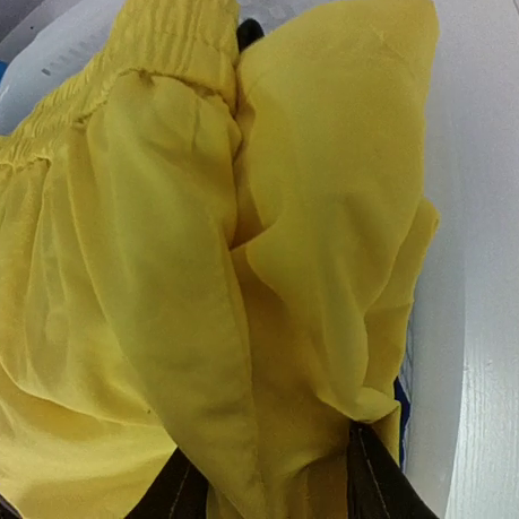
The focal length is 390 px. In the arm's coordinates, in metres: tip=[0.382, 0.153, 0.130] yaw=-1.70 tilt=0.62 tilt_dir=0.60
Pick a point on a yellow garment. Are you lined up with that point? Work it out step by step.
Yellow garment: pixel (186, 252)
Where the gripper would land if lowered straight down: (280, 446)
Offset right in the picture ~ -0.021 m
Offset up in the picture ~ 0.051 m
Picture right, in the arm's axes = (cos(yaw), sin(yaw)) = (cos(-1.70), sin(-1.70)) = (-0.129, -0.992)
Picture up, in the arm's axes = (-sin(yaw), cos(yaw)) = (0.992, -0.129)
Move = offset right * picture right + offset up * picture up = -0.021 * (-0.129, -0.992) + 0.051 * (0.992, -0.129) = (0.053, 0.014) m
Target = tip + move = (0.382, 0.153) + (0.053, 0.014) = (0.435, 0.167) m
Distance to move = sqrt(0.053**2 + 0.014**2) = 0.055 m
Lined up (within 0.02 m)? 0.055 >= 0.02, so no
